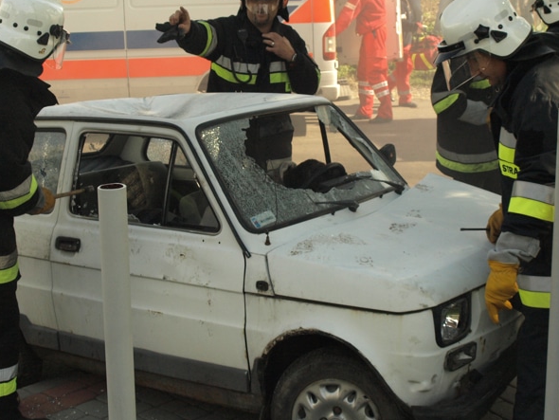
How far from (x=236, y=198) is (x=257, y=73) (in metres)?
1.74

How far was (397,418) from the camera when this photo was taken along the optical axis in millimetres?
3463

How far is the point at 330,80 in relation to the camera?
36.2 feet

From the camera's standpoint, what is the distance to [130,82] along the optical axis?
1084 centimetres

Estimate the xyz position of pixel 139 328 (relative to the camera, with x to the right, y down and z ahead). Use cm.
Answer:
(-67, 57, 411)

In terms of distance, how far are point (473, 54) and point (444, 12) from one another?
0.71 feet

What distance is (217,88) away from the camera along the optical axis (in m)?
5.57

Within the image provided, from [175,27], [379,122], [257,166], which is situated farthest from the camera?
[379,122]

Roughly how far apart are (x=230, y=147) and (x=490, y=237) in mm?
1305

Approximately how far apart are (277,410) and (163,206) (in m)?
1.13

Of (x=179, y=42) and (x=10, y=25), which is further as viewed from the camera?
(x=179, y=42)

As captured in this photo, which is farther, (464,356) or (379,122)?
(379,122)

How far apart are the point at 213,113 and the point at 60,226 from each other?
990 millimetres

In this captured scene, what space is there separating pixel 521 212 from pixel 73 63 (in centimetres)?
859

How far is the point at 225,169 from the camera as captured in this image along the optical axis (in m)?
4.02

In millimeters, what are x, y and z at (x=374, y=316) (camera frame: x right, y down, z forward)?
(382, 426, 3417)

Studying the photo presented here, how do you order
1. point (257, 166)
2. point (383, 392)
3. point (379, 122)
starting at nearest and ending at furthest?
1. point (383, 392)
2. point (257, 166)
3. point (379, 122)

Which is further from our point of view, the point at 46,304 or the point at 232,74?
the point at 232,74

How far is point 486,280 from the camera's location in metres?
3.65

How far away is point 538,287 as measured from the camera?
3456mm

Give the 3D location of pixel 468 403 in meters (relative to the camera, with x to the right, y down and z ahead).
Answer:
(0.75, 0.76, 3.38)

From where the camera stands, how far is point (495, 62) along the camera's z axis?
354 centimetres

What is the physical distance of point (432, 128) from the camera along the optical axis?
12.0 m
